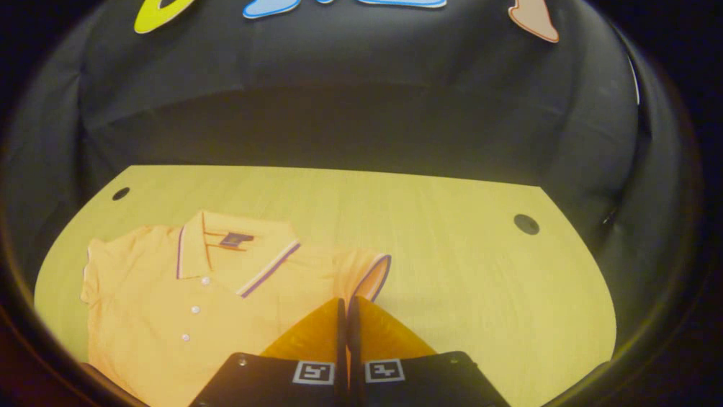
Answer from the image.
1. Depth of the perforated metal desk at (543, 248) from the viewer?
No perforated metal desk in view, so I can't say.
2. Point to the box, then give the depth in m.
I don't see any box in this image.
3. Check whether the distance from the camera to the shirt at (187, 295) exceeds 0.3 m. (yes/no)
No
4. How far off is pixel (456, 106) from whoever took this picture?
About 0.346 m.
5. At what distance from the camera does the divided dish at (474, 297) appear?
This photo doesn't show any divided dish.
